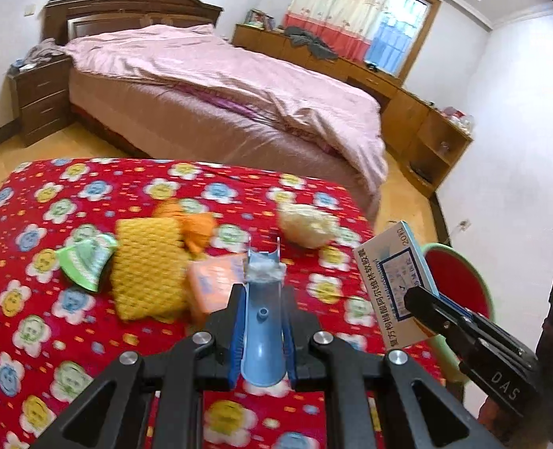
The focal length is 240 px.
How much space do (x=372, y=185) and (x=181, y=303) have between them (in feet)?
2.323

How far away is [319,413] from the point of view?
15.5 centimetres

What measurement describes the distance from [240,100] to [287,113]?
193 mm

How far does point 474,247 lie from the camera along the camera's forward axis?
3.866ft

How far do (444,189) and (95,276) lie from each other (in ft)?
8.279

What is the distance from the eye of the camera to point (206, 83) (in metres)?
0.807

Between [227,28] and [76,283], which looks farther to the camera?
[227,28]

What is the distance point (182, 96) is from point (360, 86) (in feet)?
8.170

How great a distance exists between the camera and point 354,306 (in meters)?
0.246

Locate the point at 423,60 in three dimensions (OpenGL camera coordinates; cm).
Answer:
(193.7, 213.7, -221.4)

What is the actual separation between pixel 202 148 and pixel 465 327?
92.7cm

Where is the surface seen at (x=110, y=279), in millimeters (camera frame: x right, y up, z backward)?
(-146, -48, -175)

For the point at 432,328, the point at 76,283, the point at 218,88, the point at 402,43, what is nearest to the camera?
the point at 432,328

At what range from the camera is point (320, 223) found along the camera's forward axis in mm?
264

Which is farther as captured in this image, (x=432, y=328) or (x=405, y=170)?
(x=405, y=170)

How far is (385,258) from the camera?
16.7cm

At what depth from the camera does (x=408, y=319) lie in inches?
5.92

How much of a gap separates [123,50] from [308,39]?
2314 millimetres

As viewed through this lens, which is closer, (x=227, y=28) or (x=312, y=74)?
(x=312, y=74)

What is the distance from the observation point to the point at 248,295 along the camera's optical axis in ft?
0.371

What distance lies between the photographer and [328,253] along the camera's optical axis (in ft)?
0.958

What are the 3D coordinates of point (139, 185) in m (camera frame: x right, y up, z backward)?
(-0.168, 0.049, -0.264)

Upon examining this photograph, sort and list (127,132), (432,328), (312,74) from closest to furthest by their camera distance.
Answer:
(432,328)
(127,132)
(312,74)
